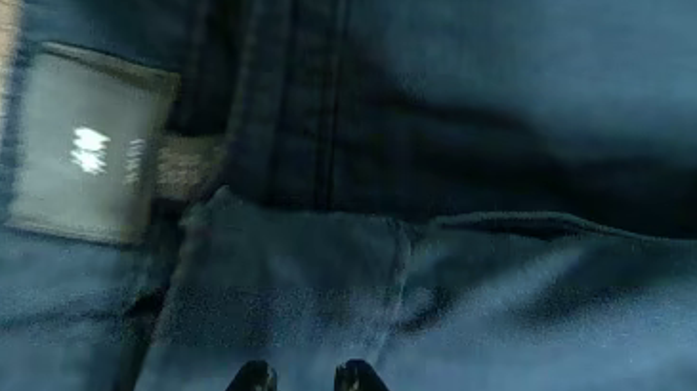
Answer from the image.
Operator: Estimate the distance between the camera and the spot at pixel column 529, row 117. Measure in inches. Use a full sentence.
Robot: The range from the camera to the spot at pixel column 529, row 117 is 6.4 in.
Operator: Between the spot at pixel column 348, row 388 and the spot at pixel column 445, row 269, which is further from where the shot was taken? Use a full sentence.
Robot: Out of the spot at pixel column 445, row 269 and the spot at pixel column 348, row 388, the one further from the camera is the spot at pixel column 445, row 269.
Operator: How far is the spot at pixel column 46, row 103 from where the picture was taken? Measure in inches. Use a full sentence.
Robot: The camera's distance to the spot at pixel column 46, row 103 comes out to 5.2 in.
